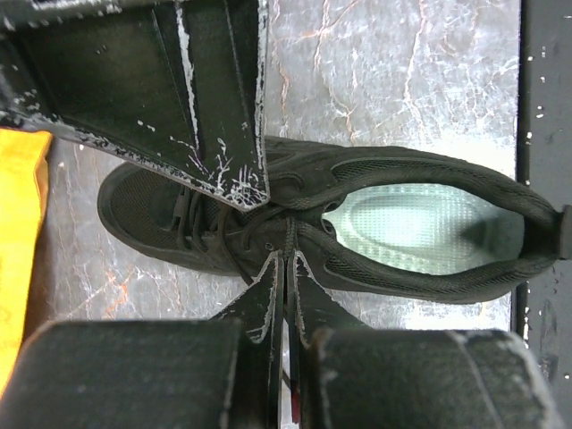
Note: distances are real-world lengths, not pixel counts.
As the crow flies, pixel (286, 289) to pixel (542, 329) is 21.1 cm.
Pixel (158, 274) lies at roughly 28.8 cm from the camera.
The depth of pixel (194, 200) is 19.4 cm.
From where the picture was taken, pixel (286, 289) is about 10.8 cm away.
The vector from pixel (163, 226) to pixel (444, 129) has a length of 20.1 cm.
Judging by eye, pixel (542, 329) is 22.7 cm from the camera.
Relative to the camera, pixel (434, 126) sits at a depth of 24.9 cm.
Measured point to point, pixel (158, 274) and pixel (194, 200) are 12.3 cm apart.
